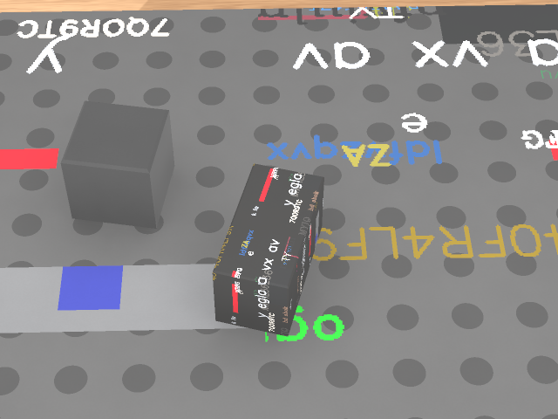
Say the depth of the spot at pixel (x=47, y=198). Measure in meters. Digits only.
0.585
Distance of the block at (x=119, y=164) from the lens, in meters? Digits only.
0.541
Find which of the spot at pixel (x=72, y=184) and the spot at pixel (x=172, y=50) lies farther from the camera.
spot at pixel (x=172, y=50)
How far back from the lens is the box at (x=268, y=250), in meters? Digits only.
0.513
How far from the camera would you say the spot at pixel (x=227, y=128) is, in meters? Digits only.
0.619
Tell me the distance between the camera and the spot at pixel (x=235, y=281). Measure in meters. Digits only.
0.506
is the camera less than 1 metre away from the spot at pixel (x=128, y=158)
yes
